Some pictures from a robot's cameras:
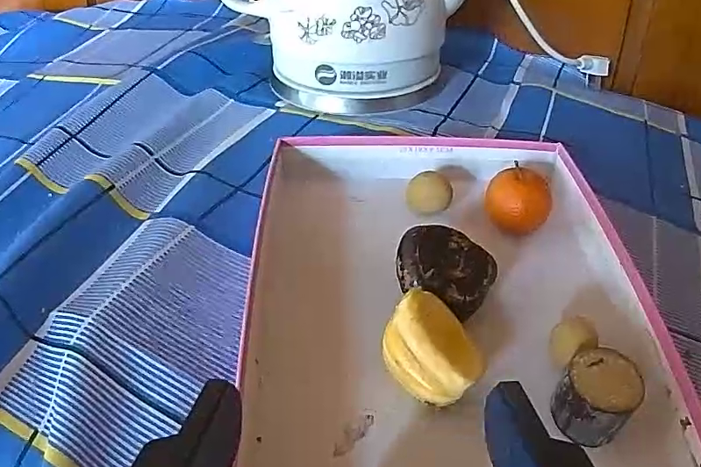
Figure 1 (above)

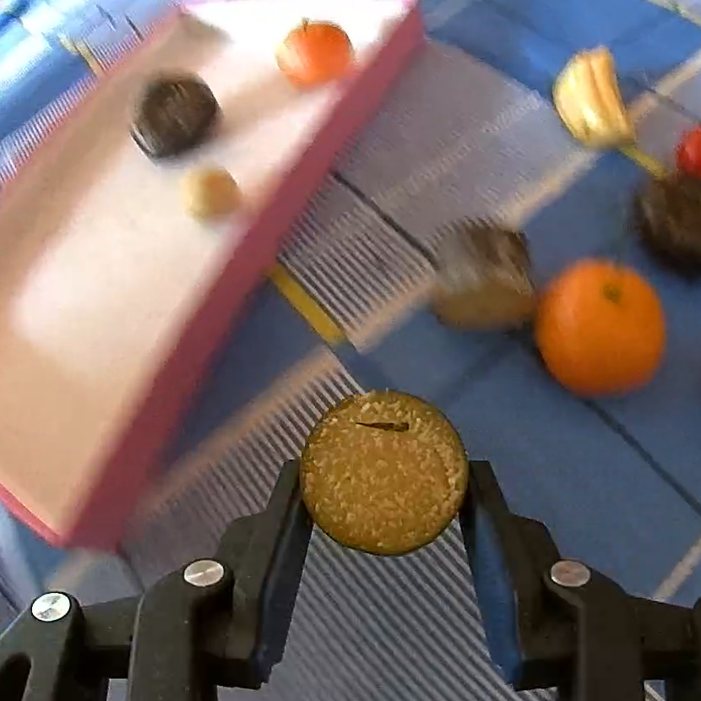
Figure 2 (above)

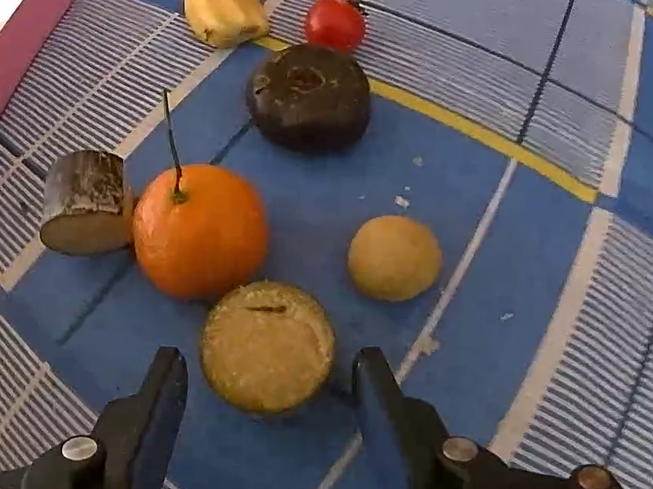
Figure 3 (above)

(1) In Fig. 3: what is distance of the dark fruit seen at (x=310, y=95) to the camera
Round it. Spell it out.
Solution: Sixteen centimetres.
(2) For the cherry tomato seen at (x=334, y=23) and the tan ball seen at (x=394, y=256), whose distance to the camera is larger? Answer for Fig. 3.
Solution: The cherry tomato.
